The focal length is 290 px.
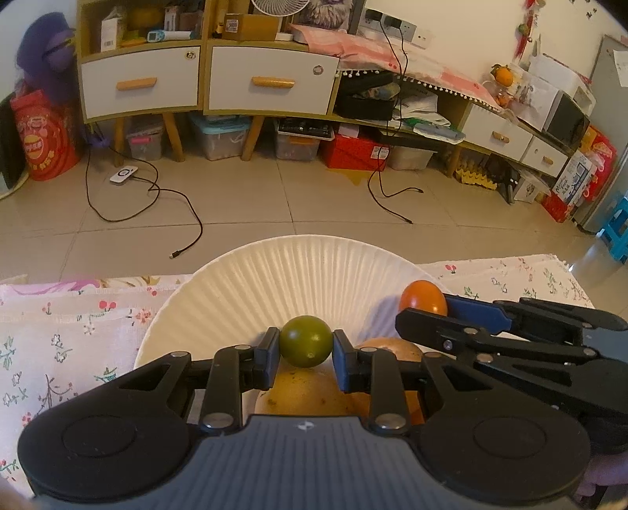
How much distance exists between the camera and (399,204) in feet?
3.039

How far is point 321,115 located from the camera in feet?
2.720

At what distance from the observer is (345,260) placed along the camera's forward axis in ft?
0.650

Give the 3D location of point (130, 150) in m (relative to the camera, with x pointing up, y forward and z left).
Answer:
(0.400, 0.804, 0.590)

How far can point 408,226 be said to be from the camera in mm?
861

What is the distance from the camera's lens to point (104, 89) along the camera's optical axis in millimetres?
567

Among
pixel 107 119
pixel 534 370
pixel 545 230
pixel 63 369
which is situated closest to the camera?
pixel 534 370

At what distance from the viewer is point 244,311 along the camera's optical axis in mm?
166

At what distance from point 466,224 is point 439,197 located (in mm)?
153

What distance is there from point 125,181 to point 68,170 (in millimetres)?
315

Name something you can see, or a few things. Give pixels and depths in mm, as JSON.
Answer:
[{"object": "green fruit", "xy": [306, 340], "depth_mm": 140}, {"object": "yellow fruit", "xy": [306, 396], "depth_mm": 126}, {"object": "white paper plate", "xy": [275, 275], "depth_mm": 181}, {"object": "floral tablecloth", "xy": [71, 337], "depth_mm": 149}]

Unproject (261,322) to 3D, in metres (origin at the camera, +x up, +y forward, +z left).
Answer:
(-0.032, 0.169, 0.026)

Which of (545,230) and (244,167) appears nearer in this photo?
(244,167)

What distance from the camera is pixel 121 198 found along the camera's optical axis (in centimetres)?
71.0

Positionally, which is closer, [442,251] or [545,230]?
[442,251]

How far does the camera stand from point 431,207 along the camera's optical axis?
96.4 centimetres

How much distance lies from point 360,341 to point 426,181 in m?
1.085

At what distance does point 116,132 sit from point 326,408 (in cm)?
98.2
